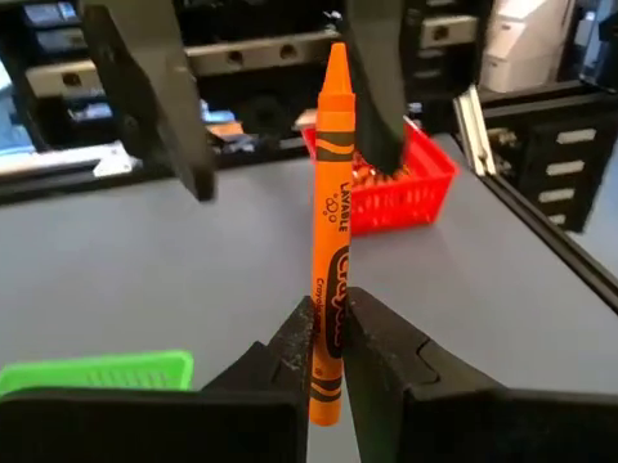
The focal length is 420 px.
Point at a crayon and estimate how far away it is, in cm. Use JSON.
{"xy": [336, 98], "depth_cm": 8.2}
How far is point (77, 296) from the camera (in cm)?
36.7
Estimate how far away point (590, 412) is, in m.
0.034
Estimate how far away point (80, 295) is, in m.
0.368
